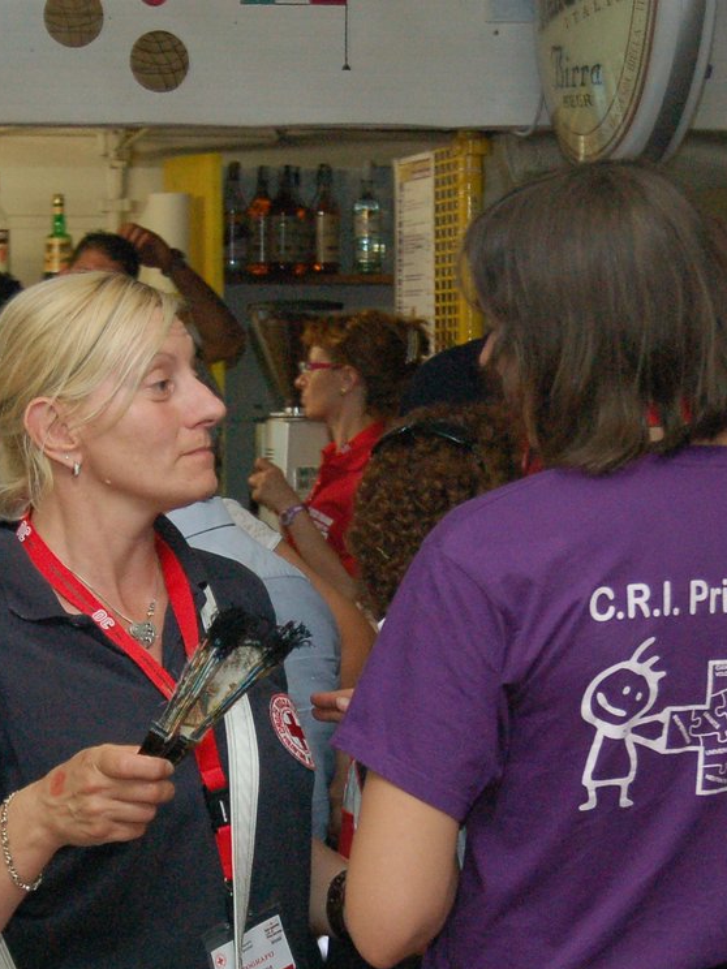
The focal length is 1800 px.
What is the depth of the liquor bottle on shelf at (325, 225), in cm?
594.5
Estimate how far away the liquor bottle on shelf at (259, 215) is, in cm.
593.0
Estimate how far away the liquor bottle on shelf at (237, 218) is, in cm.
599.6
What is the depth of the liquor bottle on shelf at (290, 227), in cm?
592.2
